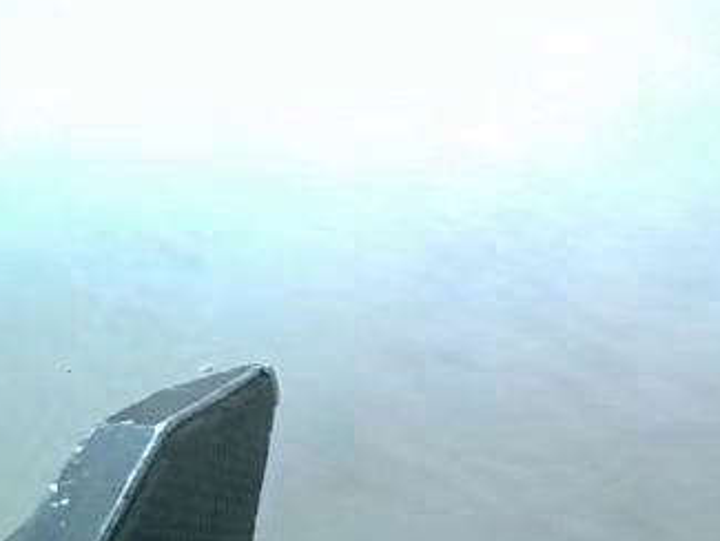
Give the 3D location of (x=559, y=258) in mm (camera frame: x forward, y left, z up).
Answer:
(142, -33, 2)

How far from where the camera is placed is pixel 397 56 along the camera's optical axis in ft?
0.627

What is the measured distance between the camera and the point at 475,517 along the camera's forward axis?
4.59 inches

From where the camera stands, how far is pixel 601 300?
0.439 feet

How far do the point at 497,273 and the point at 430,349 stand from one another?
0.69 inches

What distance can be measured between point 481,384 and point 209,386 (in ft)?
0.171

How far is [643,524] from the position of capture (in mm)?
107

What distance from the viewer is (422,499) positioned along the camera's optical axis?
0.395 feet

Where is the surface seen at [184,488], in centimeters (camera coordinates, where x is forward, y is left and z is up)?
(7.8, 1.5, -1.9)

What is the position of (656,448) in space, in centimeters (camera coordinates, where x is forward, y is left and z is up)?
(11.4, -4.0, -2.4)

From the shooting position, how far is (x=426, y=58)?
0.187 metres

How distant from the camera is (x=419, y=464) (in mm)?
125

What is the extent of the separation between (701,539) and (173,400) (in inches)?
2.56

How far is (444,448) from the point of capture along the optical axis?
0.126m

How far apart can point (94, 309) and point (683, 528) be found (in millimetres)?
117

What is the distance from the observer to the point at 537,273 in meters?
0.142

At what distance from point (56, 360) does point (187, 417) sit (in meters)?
0.096

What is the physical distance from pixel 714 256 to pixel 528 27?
72 mm
